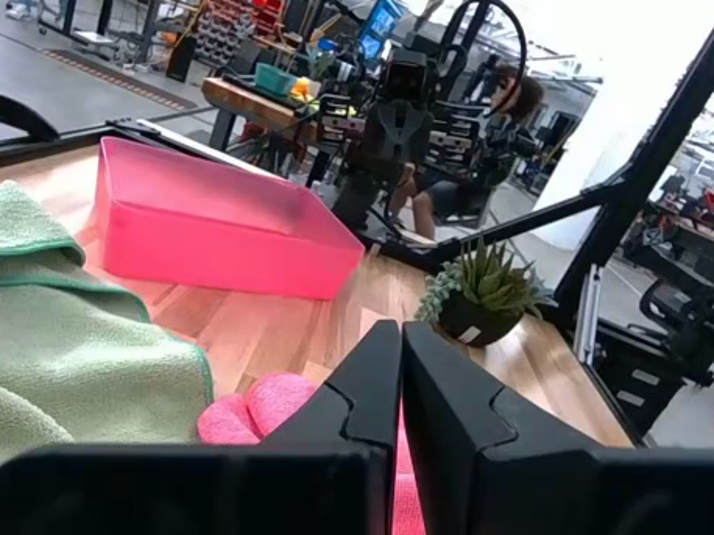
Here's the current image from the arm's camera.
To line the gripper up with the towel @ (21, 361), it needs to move 7.8 inches left.
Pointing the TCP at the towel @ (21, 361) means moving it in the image down.
